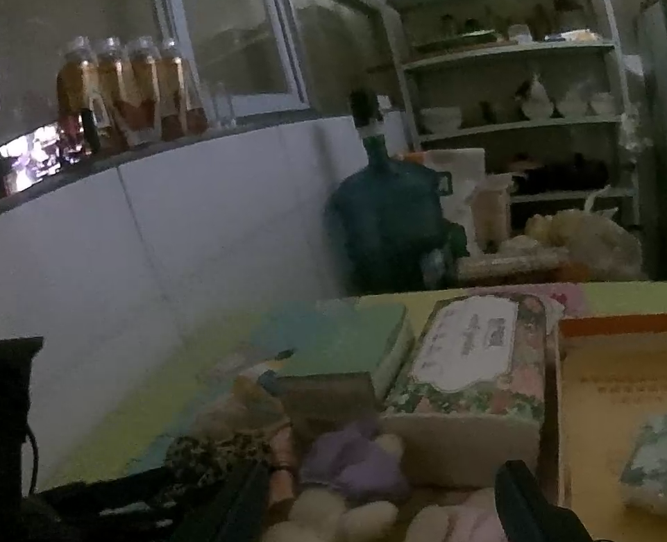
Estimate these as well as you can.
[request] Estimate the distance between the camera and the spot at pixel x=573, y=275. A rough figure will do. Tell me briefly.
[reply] It's about 35 in away.
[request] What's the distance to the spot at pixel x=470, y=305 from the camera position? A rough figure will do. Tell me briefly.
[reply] It's about 11 in away.
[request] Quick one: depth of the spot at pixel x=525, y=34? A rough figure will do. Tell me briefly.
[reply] Depth: 68 in.
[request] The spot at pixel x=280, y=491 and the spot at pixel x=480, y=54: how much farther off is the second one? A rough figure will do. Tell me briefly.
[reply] 57 in.
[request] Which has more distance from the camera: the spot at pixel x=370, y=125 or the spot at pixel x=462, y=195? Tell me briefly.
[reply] The spot at pixel x=462, y=195 is further away.
